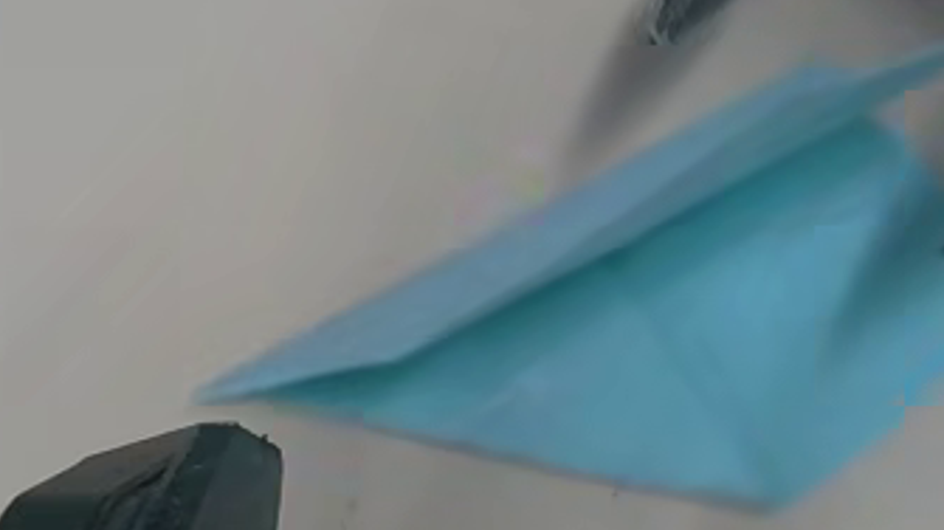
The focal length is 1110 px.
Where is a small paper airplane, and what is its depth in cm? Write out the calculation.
Position in the image: (683, 294)
Edge pixels: (595, 181), (770, 509)
Size in the image = sqrt((770 - 595)^2 + (509 - 181)^2) = 372 px
Real size: about 7.1 cm
Depth = focal length * real size / size in the image = 1110 * 7.1 / 372 = 21.2 cm
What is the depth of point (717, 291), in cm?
21.0
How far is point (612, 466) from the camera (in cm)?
19.0
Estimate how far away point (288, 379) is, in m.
0.188
